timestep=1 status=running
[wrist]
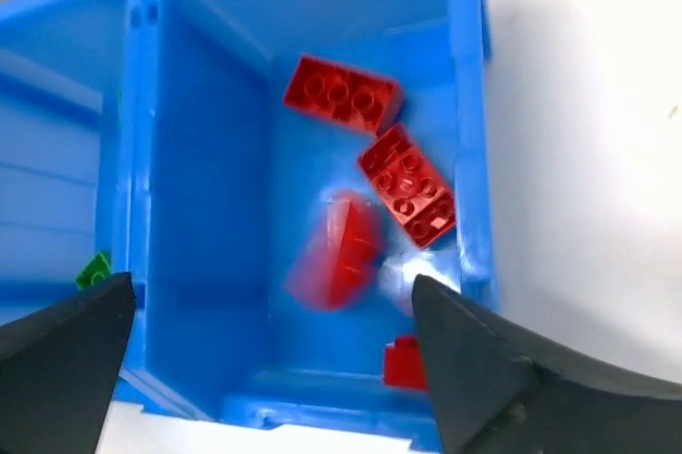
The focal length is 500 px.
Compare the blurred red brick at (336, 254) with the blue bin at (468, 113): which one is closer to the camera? the blue bin
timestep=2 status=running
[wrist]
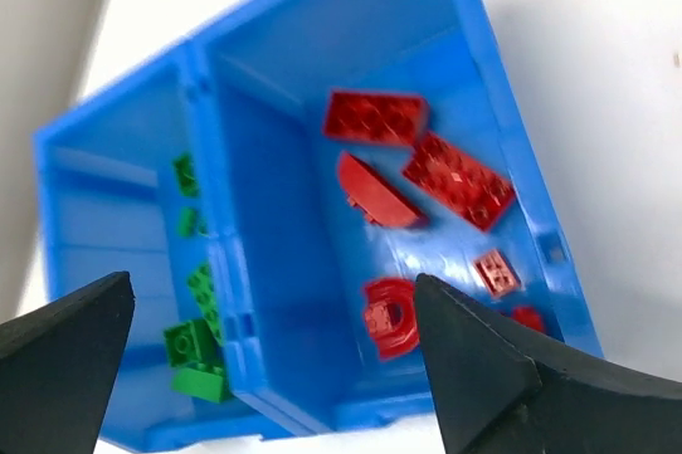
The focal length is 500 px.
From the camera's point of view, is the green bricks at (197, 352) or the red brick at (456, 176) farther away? the green bricks
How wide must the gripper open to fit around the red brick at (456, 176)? ~3.1 centimetres
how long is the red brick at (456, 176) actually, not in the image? ~6.2 centimetres
